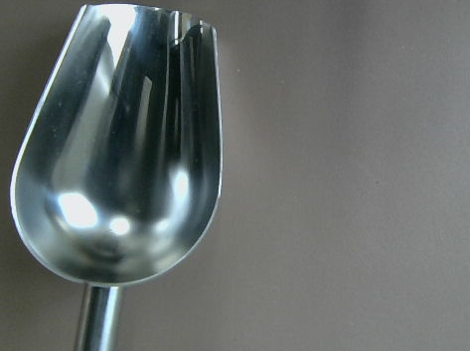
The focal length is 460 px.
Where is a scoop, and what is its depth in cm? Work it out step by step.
Pixel: (117, 175)
Edge pixels: (16, 161), (204, 232)
Span in pixels = sqrt((204 - 16)^2 + (232 - 161)^2) = 201 px
Physical span: about 9.3 cm
Distance from the camera = focal length * physical span / span in pixels = 460 * 9.3 / 201 = 21.3 cm
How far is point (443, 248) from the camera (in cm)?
26.7
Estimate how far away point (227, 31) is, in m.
0.258
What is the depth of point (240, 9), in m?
0.258
